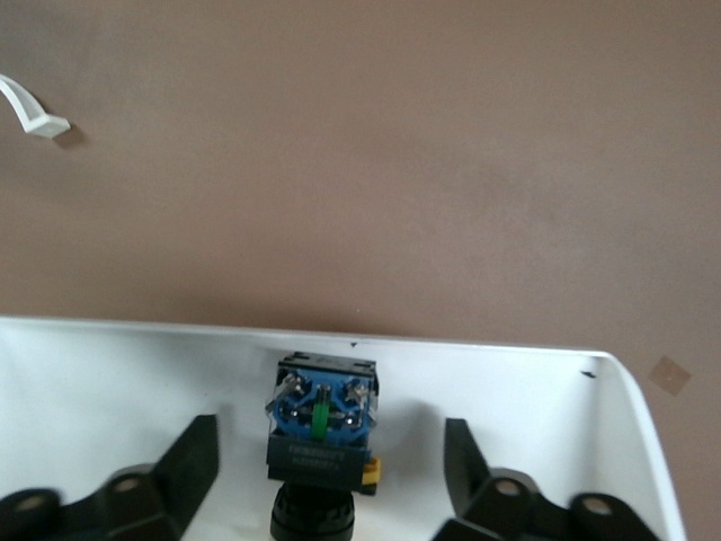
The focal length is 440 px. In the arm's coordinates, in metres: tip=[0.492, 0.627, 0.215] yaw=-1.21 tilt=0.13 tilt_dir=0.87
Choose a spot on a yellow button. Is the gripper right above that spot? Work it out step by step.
Yellow button: at (323, 435)
Where the gripper would land: (334, 431)
Error right in the image ≈ -0.001 m
Error up in the image ≈ 0.005 m
Image right, in the arm's axes = (cos(yaw), sin(yaw)) = (cos(-1.21), sin(-1.21)) = (0.353, -0.936)
Image up, in the arm's axes = (-sin(yaw), cos(yaw)) = (0.936, 0.353)
Move = error right × image right + error up × image up = -0.001 × (0.353, -0.936) + 0.005 × (0.936, 0.353) = (0.004, 0.003) m
Goal = tip + move = (0.492, 0.627) + (0.004, 0.003) = (0.496, 0.630) m
Length of the move = √(0.004² + 0.003²) = 0.005 m
Lined up (within 0.02 m)? 0.005 < 0.02, so yes
